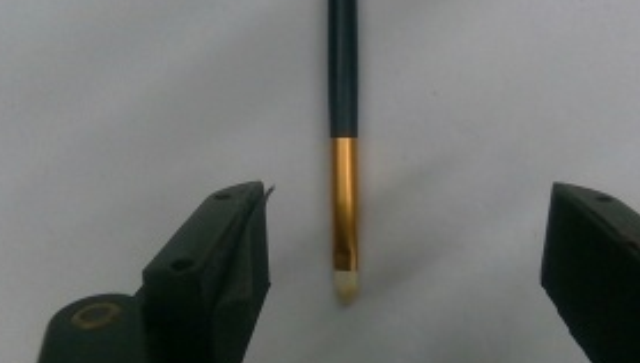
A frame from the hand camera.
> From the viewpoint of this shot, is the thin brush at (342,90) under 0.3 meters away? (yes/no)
yes
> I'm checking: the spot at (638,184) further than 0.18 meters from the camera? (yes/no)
no
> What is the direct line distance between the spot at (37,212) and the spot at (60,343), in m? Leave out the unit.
0.096
